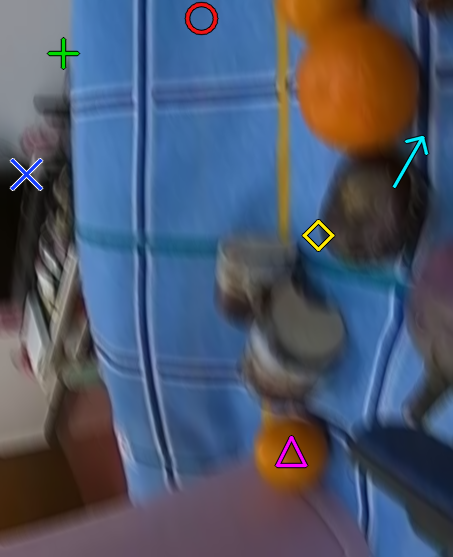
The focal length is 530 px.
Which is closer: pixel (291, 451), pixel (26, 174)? pixel (291, 451)
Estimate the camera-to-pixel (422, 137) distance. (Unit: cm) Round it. 17
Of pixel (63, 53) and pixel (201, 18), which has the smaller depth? pixel (201, 18)
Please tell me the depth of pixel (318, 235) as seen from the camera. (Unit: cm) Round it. 23
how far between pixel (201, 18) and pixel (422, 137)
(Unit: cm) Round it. 14
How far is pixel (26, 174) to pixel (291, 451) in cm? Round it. 156
